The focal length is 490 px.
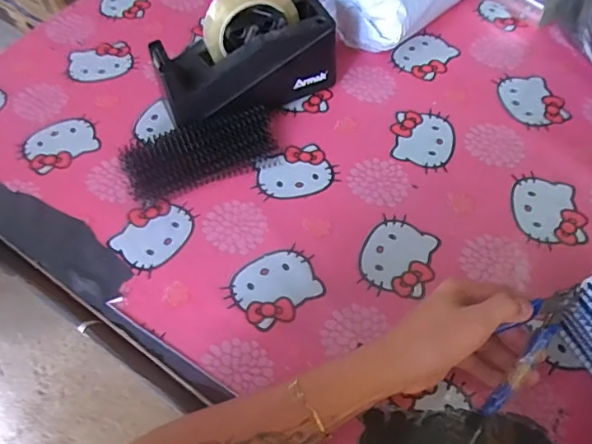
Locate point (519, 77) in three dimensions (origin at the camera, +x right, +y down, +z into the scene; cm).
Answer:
(28.2, -18.2, 61.2)

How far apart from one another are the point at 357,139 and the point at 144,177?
0.243 metres

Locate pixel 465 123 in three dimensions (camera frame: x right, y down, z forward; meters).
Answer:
(0.200, -0.116, 0.575)

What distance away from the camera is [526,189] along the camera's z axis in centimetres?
51.7

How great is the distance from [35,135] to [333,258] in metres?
0.390

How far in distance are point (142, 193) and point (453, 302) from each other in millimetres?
351

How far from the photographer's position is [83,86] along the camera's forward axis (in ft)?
2.159

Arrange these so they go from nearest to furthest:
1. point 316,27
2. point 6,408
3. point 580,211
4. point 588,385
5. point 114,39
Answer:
point 588,385, point 580,211, point 316,27, point 114,39, point 6,408

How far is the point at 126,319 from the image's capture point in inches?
18.39

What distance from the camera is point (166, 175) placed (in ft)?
1.795

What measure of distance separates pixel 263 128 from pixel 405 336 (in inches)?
12.42

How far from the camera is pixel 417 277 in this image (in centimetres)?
47.2

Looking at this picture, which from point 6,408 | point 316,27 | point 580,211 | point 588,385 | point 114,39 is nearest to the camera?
point 588,385

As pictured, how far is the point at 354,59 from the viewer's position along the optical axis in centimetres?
65.5

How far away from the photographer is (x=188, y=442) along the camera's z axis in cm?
35.1

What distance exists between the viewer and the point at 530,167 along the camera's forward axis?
1.751 feet

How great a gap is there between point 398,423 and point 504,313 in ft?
0.437

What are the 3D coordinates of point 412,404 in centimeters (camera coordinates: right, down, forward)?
(9.9, 15.5, 40.8)

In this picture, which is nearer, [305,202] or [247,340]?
[247,340]

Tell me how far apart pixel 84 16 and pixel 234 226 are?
45.2 centimetres

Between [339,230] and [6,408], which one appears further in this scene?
[6,408]

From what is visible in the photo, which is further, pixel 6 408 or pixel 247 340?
pixel 6 408

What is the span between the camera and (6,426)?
4.340 ft
